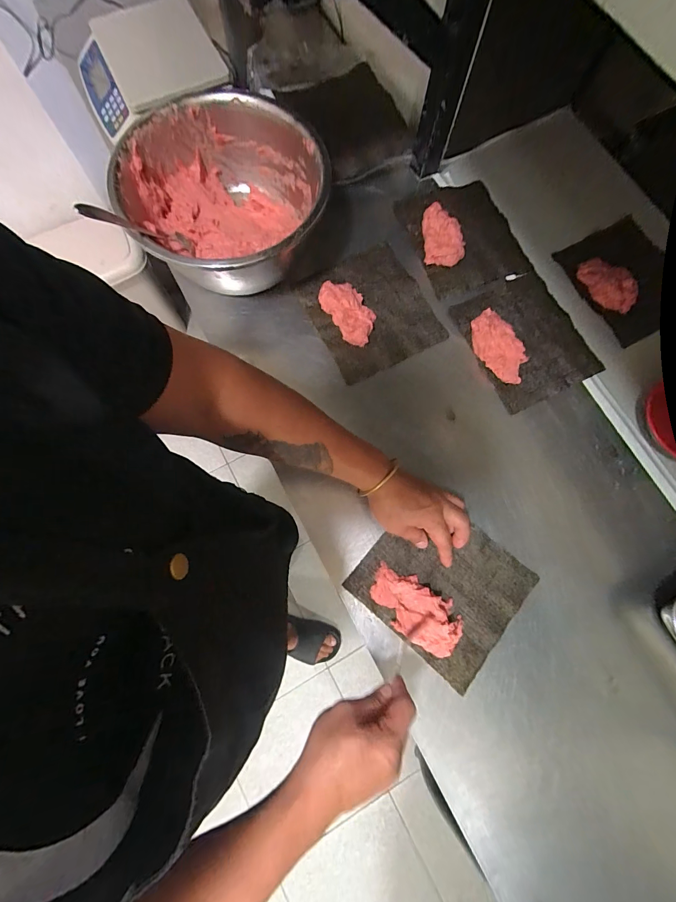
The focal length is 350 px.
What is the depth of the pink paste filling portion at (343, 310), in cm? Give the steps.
Edge pixels: (325, 281), (368, 342)
Actual span ≈ 11.9 cm
Span in pixels = sqrt((368 - 325)^2 + (342 - 281)^2) = 75 px
Depth = focal length * actual span / span in pixels = 350 * 11.9 / 75 = 55.5 cm
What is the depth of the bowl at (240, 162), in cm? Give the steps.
Edge pixels: (130, 126), (306, 238)
Actual span ≈ 32.0 cm
Span in pixels = sqrt((306 - 130)^2 + (238 - 126)^2) = 209 px
Depth = focal length * actual span / span in pixels = 350 * 32.0 / 209 = 53.6 cm
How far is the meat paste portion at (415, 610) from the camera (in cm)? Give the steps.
Edge pixels: (372, 583), (459, 641)
Actual span ≈ 13.5 cm
Span in pixels = sqrt((459 - 372)^2 + (641 - 583)^2) = 105 px
Depth = focal length * actual span / span in pixels = 350 * 13.5 / 105 = 45.0 cm
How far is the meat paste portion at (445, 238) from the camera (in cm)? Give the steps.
Edge pixels: (437, 201), (442, 267)
Actual span ≈ 11.1 cm
Span in pixels = sqrt((442 - 437)^2 + (267 - 201)^2) = 66 px
Depth = focal length * actual span / span in pixels = 350 * 11.1 / 66 = 58.9 cm
